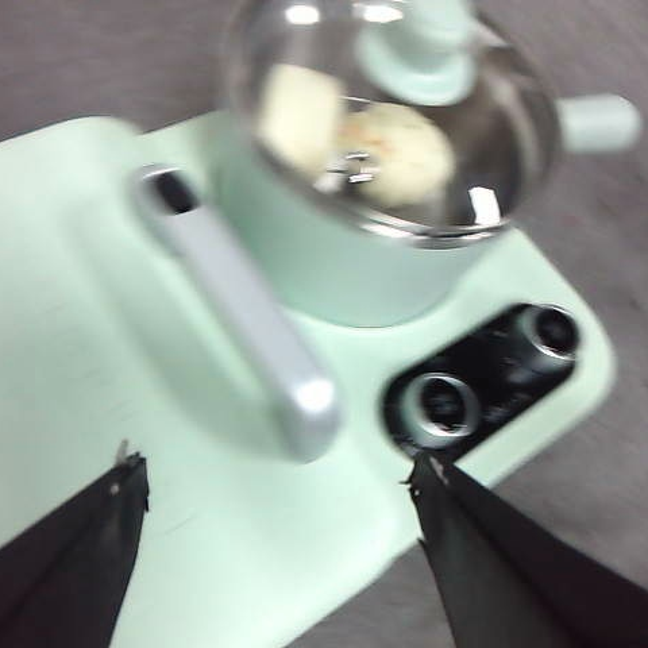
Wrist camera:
* **the mint-green cylindrical steamer at x=390, y=135 offset from the gripper tips along pointing direction (cm):** 21
* **planar end effector move to the mint-green cylindrical steamer at x=390, y=135 (cm; use signs: + is left and down):** -5, -5
